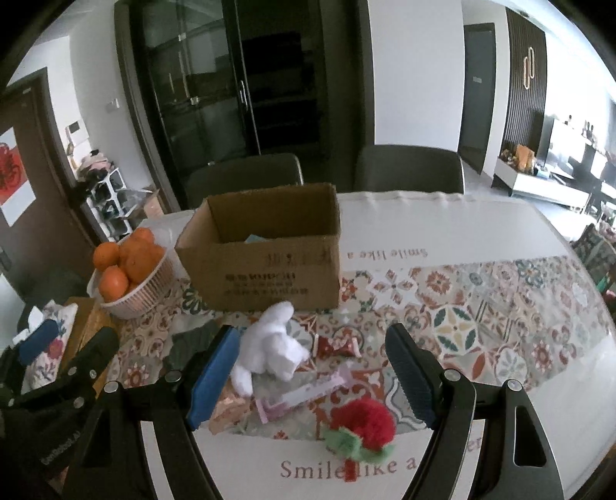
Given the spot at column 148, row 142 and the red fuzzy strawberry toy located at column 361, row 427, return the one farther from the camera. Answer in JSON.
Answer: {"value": "spot at column 148, row 142"}
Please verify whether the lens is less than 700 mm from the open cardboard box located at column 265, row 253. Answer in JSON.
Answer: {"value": true}
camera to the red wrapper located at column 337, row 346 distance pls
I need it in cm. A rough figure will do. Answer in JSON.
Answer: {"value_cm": 32}
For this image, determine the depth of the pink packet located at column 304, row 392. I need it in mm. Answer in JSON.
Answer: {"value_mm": 273}
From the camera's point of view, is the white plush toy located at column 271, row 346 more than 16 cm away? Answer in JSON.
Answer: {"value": true}
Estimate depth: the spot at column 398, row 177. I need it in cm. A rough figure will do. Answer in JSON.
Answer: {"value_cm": 65}
